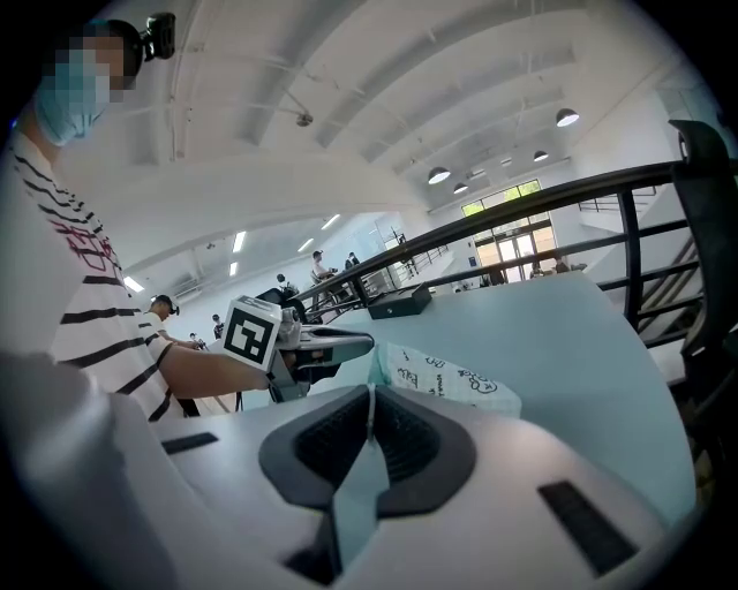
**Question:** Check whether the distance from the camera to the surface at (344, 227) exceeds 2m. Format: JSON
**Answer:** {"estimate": true}

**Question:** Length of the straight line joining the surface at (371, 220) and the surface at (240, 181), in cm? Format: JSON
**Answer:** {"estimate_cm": 401.4}

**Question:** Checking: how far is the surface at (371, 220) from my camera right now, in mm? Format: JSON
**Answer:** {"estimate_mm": 5499}

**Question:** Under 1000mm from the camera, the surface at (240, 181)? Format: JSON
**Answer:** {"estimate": false}

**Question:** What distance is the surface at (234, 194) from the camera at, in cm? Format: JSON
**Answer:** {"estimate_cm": 221.0}

